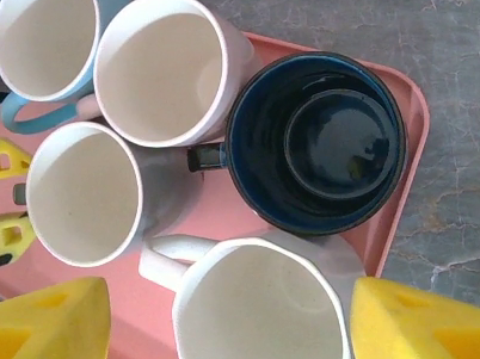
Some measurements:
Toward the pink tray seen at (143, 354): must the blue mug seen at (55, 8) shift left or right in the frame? right
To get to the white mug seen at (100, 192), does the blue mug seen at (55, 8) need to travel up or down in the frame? down
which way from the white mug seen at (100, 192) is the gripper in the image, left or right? right
